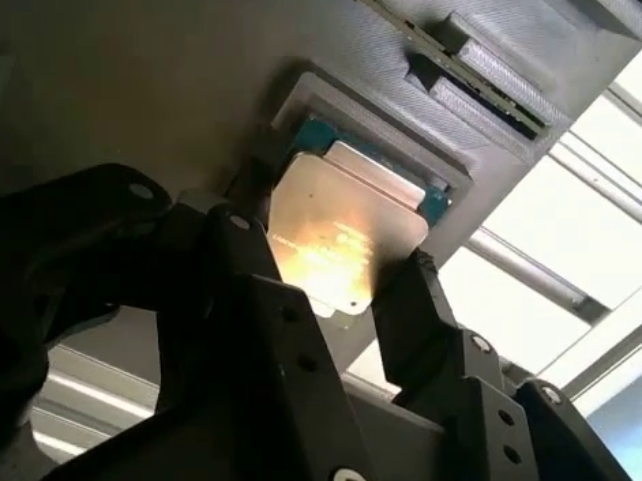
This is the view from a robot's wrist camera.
Q: Please give distance of the small flat square silvery-grey cpu at <345, 213> from pixel <575, 297>. Use a full sentence.
A: The distance of the small flat square silvery-grey cpu at <345, 213> from pixel <575, 297> is about 11.2 cm.
Q: Does the small flat square silvery-grey cpu at <345, 213> lie farther from the camera than pixel <243, 252>? Return a boolean.
A: true
Q: Tell which is farther away: pixel <334, 255> or pixel <575, 297>. Use a full sentence.
A: In this photo, of pixel <334, 255> and pixel <575, 297>, the more distant one is pixel <575, 297>.
Q: How far away does pixel <412, 74> sit from the point where this was shot? Use a full sentence.
A: The distance between the lens and pixel <412, 74> is 14.9 cm.
Q: Between pixel <78, 424> and pixel <139, 47>, which is further from where the shot was taken? Use a full sentence.
A: Given pixel <139, 47> and pixel <78, 424>, the farther one from the lens is pixel <78, 424>.
Q: What's the depth of pixel <614, 115> in this frame? Use a full sentence.
A: From where the picture was taken, pixel <614, 115> is about 16.4 cm away.
